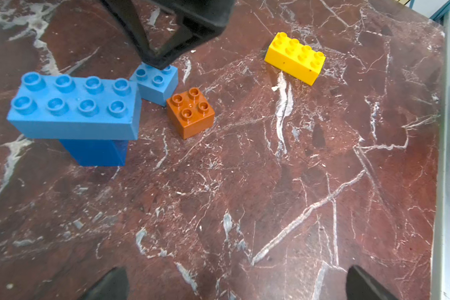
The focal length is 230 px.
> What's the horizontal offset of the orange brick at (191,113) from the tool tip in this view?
3.6 centimetres to the left
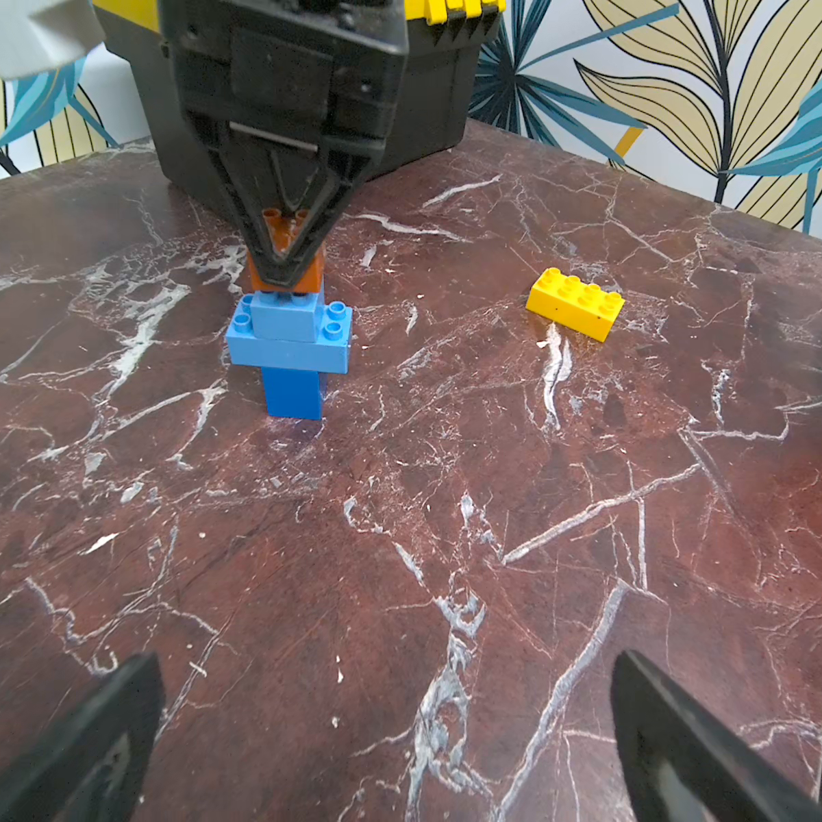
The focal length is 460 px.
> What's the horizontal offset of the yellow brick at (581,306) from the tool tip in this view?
14.9 centimetres to the right
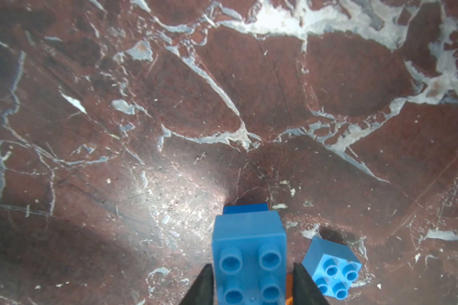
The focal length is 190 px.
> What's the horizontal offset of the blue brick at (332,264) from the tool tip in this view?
5.6 centimetres to the right
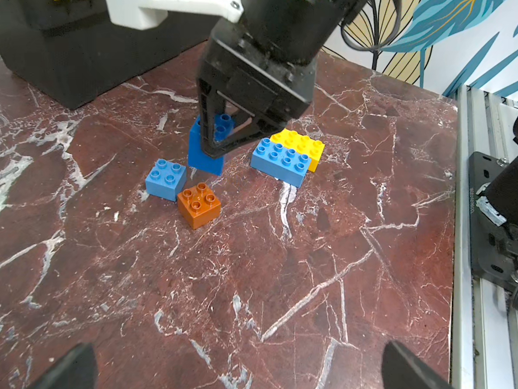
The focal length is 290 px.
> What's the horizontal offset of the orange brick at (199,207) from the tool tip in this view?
3.4 centimetres to the left
